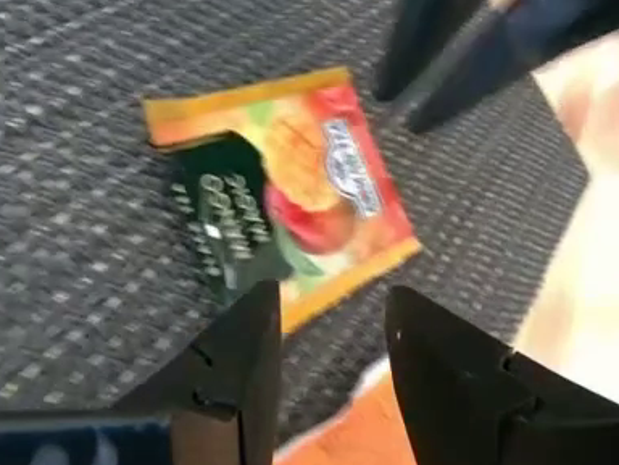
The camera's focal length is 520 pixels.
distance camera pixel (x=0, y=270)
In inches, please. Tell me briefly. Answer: About 4.0 inches from the camera.
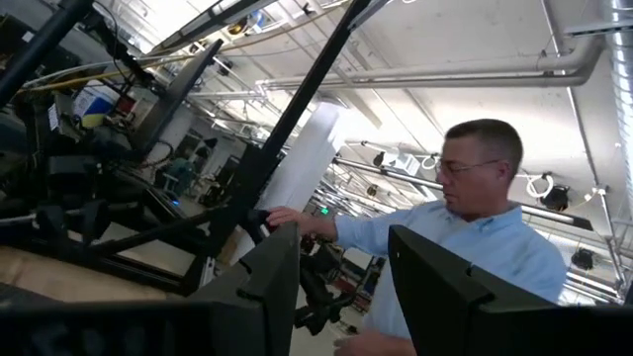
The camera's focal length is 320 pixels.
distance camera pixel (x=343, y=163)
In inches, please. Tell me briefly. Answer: About 180.0 inches from the camera.
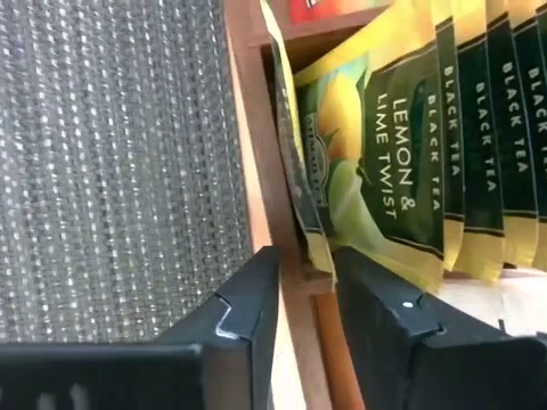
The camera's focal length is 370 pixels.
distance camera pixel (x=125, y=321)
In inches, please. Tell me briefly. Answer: About 6.5 inches from the camera.
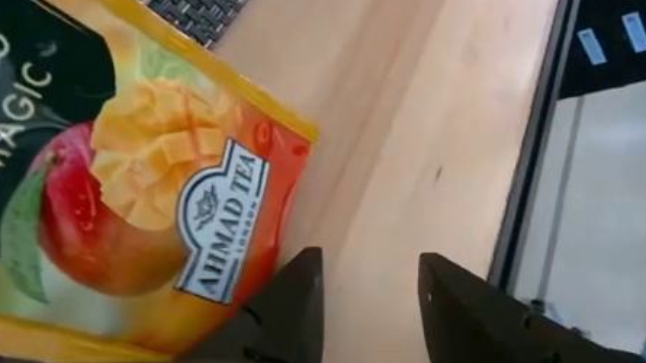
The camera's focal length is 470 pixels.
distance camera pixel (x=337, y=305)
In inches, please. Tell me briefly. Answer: About 4.0 inches from the camera.
